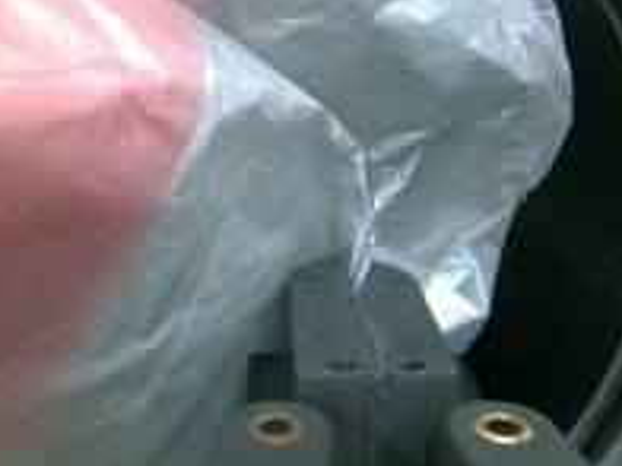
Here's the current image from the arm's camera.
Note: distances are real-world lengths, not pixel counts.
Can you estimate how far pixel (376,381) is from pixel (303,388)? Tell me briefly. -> It's about 0.9 cm.
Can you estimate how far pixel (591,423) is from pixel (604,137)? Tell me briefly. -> It's about 7.6 cm.
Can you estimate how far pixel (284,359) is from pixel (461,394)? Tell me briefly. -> It's about 2.4 cm.
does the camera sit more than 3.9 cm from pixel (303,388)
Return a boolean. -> true
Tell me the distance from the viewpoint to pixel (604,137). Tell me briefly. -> That's 16.7 cm.
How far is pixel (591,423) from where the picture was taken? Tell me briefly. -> About 11.9 cm from the camera.
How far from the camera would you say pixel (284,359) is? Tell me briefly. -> I'd say 9.2 cm.
